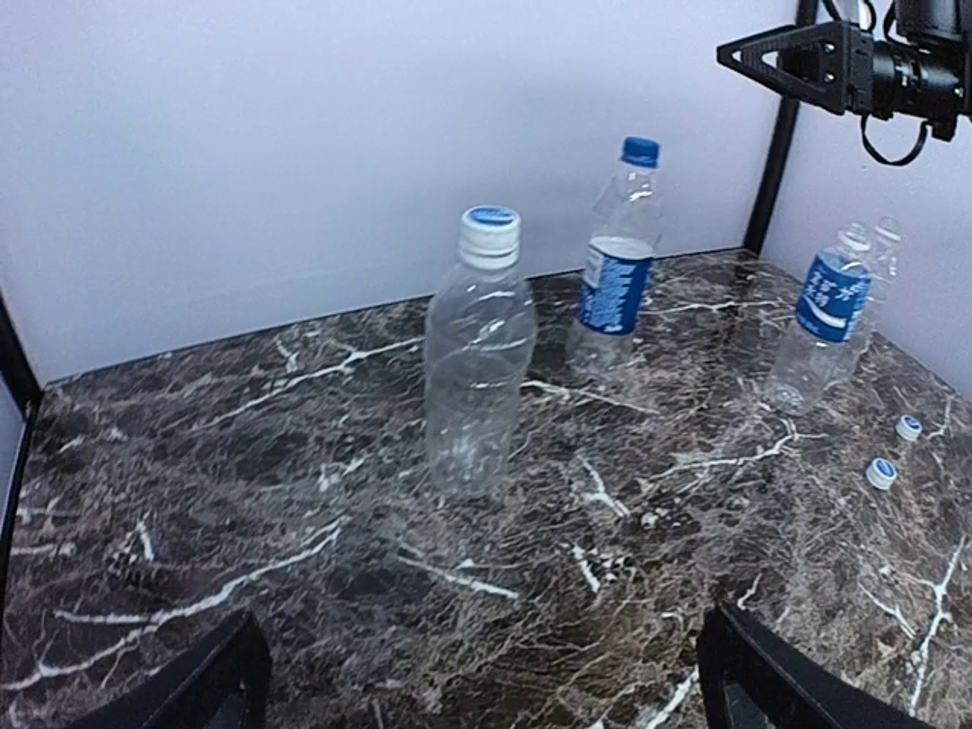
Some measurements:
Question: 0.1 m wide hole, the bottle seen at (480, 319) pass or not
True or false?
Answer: True

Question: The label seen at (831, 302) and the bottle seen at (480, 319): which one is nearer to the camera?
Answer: The bottle

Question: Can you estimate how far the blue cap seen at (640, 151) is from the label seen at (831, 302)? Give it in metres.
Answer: 0.230 m

